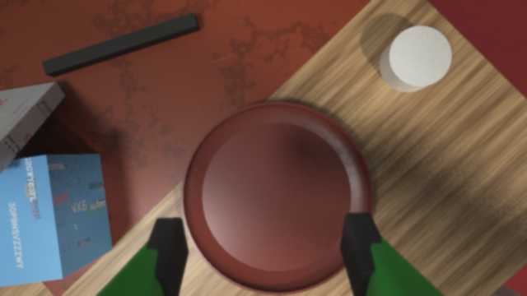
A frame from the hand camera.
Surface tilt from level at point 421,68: 0 degrees
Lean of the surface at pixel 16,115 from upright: 41 degrees
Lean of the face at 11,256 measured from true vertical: 90 degrees
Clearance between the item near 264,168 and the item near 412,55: 1.9 inches
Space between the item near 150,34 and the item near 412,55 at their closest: 5.4 inches
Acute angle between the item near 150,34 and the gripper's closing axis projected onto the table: 15 degrees
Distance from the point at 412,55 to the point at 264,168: 5.0 inches
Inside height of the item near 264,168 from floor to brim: 0.3 inches
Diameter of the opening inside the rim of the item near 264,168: 5.3 inches
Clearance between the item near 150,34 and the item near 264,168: 2.7 inches
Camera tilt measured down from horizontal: 86 degrees
